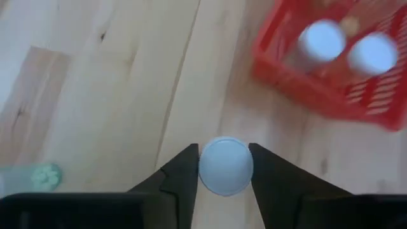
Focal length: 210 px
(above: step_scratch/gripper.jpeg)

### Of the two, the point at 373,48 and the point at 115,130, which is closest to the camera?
The point at 373,48

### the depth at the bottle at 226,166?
Approx. 9.4 centimetres

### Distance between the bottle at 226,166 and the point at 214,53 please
Approx. 12.9 centimetres

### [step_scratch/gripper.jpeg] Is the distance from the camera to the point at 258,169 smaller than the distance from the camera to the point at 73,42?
Yep

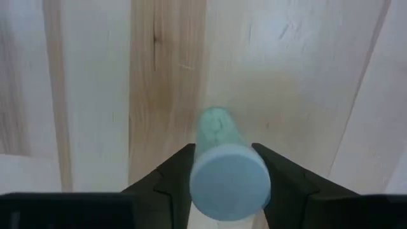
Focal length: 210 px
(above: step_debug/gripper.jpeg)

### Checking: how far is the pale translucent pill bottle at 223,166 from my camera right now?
Approx. 6.6 centimetres

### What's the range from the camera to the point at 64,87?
Approx. 11.7 centimetres

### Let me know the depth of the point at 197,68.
Approx. 11.6 centimetres

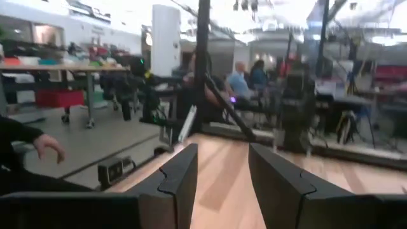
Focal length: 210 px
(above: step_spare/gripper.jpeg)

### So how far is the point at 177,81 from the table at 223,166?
Approx. 61.8 centimetres

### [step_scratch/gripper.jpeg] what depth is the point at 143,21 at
Approx. 19.3 centimetres

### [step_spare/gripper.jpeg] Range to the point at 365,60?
Approx. 317.6 centimetres

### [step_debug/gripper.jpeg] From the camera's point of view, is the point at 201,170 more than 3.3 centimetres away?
Yep

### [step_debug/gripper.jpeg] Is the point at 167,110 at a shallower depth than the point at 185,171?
Nope

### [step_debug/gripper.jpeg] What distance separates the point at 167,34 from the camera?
Approx. 11.0 centimetres

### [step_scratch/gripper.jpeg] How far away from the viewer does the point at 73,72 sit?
Approx. 18.0 centimetres

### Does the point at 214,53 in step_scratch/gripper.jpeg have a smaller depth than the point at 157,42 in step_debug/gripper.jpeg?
Nope

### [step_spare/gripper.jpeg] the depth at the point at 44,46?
Approx. 304.8 centimetres

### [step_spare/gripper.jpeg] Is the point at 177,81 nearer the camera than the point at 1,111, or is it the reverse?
The point at 177,81

